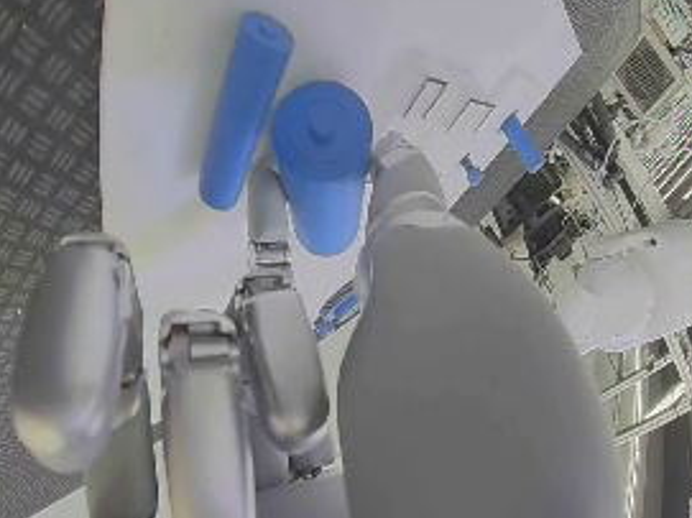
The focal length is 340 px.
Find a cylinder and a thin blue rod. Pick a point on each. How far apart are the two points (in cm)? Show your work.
Cylinder: at (325, 162), depth ≈ 10.7 cm
Thin blue rod: at (243, 113), depth ≈ 8.1 cm
Difference in the image plane ≈ 2.0 cm
Depth difference = 10.7 - 8.1 = 2.6 cm
Straight-line distance = √(difference in the image plane² + depth difference²) = √(2.0² + 2.6²) = 3.3 cm
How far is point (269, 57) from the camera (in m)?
0.07
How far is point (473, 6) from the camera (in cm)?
12.5
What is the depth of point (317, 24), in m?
0.09
